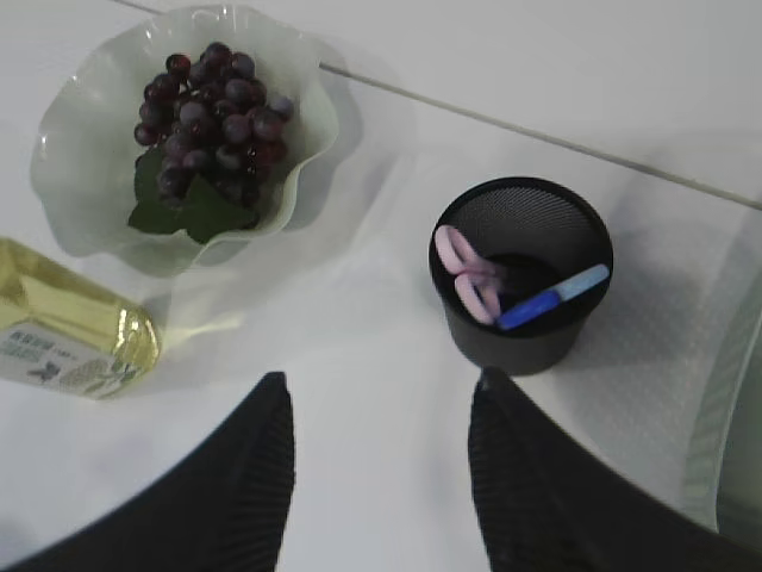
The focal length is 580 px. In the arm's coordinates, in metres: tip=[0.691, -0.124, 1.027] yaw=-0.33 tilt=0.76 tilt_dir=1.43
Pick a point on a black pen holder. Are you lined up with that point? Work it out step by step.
Black pen holder: pixel (523, 275)
Spot straight below the gripper: (441, 428)
Error right in the picture ≈ 0.054 m
Error up in the picture ≈ 0.089 m
Picture right, in the arm's axes = (cos(yaw), sin(yaw)) = (cos(-0.33), sin(-0.33)) = (0.946, -0.324)
Picture up, in the arm's axes = (-sin(yaw), cos(yaw)) = (0.324, 0.946)
Move = error right × picture right + error up × picture up = 0.054 × (0.946, -0.324) + 0.089 × (0.324, 0.946) = (0.080, 0.067) m
Goal = tip + move = (0.691, -0.124) + (0.080, 0.067) = (0.771, -0.057) m
Distance to move = √(0.080² + 0.067²) = 0.104 m
Lined up (within 0.02 m)? 0.104 ≥ 0.02, so no
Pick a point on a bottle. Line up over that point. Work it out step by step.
Bottle: pixel (73, 339)
Spot straight below the gripper: (441, 428)
Error right in the picture ≈ -0.193 m
Error up in the picture ≈ 0.047 m
Picture right, in the arm's axes = (cos(yaw), sin(yaw)) = (cos(-0.33), sin(-0.33)) = (0.946, -0.324)
Picture up, in the arm's axes = (-sin(yaw), cos(yaw)) = (0.324, 0.946)
Move = error right × picture right + error up × picture up = -0.193 × (0.946, -0.324) + 0.047 × (0.324, 0.946) = (-0.167, 0.107) m
Goal = tip + move = (0.691, -0.124) + (-0.167, 0.107) = (0.524, -0.017) m
Distance to move = √((-0.167)² + 0.107²) = 0.198 m
Lined up already (within 0.02 m)? 0.198 ≥ 0.02, so no
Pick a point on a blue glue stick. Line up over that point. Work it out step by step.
Blue glue stick: pixel (551, 296)
Spot straight below the gripper: (441, 428)
Error right in the picture ≈ 0.054 m
Error up in the picture ≈ 0.049 m
Picture right, in the arm's axes = (cos(yaw), sin(yaw)) = (cos(-0.33), sin(-0.33)) = (0.946, -0.324)
Picture up, in the arm's axes = (-sin(yaw), cos(yaw)) = (0.324, 0.946)
Move = error right × picture right + error up × picture up = 0.054 × (0.946, -0.324) + 0.049 × (0.324, 0.946) = (0.067, 0.029) m
Goal = tip + move = (0.691, -0.124) + (0.067, 0.029) = (0.758, -0.095) m
Distance to move = √(0.067² + 0.029²) = 0.073 m
Lined up already (within 0.02 m)? 0.073 ≥ 0.02, so no
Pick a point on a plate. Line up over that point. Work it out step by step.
Plate: pixel (73, 155)
Spot straight below the gripper: (441, 428)
Error right in the picture ≈ -0.261 m
Error up in the picture ≈ 0.197 m
Picture right, in the arm's axes = (cos(yaw), sin(yaw)) = (cos(-0.33), sin(-0.33)) = (0.946, -0.324)
Picture up, in the arm's axes = (-sin(yaw), cos(yaw)) = (0.324, 0.946)
Move = error right × picture right + error up × picture up = -0.261 × (0.946, -0.324) + 0.197 × (0.324, 0.946) = (-0.183, 0.271) m
Goal = tip + move = (0.691, -0.124) + (-0.183, 0.271) = (0.508, 0.147) m
Distance to move = √((-0.183)² + 0.271²) = 0.327 m
Lined up already (within 0.02 m)? 0.327 ≥ 0.02, so no
